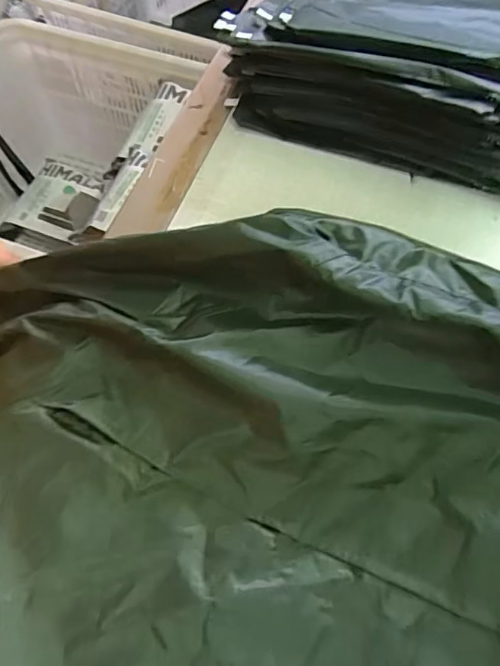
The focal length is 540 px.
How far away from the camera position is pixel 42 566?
1.142 feet

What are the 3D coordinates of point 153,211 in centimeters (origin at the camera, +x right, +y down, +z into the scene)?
(-8.7, -11.1, 47.2)

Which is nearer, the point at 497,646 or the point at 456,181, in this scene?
the point at 497,646

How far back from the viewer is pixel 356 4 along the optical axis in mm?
560

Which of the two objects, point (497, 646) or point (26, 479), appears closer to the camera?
point (497, 646)

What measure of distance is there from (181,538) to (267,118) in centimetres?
36.7

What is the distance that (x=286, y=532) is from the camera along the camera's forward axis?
1.165 ft

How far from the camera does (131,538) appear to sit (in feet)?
1.18

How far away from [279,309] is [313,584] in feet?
0.57

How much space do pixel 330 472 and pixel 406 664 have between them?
10.6 centimetres

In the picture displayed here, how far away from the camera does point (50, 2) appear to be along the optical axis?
1205mm

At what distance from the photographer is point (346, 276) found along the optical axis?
0.36m

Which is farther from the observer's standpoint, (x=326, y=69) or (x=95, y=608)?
(x=326, y=69)

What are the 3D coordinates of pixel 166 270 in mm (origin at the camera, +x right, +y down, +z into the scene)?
(-64, -49, 408)

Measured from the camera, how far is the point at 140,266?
41.2cm

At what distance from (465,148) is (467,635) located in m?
0.36

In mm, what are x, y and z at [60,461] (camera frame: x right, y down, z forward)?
(-126, 83, 370)

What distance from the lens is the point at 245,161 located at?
49.3 centimetres

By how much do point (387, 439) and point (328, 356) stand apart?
6.5 centimetres

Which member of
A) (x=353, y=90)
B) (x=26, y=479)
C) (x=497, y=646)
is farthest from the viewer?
(x=353, y=90)

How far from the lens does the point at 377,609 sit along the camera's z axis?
34.2 centimetres

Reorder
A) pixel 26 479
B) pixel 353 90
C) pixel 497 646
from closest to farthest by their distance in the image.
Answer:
pixel 497 646 → pixel 26 479 → pixel 353 90

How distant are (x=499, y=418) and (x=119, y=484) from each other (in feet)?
0.84
